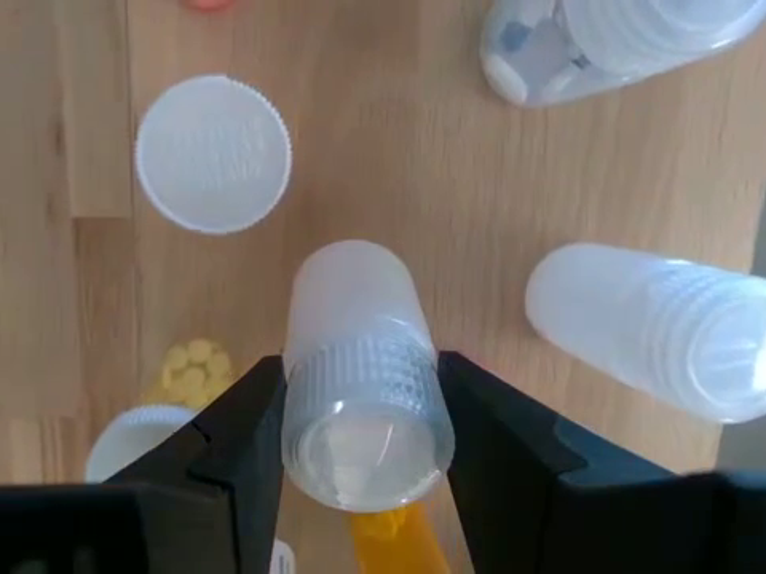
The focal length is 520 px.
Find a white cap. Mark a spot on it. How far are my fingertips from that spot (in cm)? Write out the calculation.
Where the fingertips would meet: pixel (362, 374), depth ≈ 10.9 cm
White cap: pixel (213, 136), depth ≈ 8.6 cm
Ahead = object depth - fingertip depth = 8.6 - 10.9 = -2.3 cm
Right of the fingertips ≈ -2.7 cm
Down from the fingertips ≈ -4.4 cm
Straight-line distance = √(ahead² + right² + down²) = √((-2.3)² + (-2.7)² + (-4.4)²) = 5.7 cm
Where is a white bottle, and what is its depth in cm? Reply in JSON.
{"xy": [694, 329], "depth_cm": 10.5}
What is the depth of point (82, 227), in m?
0.29
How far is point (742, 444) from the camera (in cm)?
130.2
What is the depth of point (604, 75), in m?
0.12
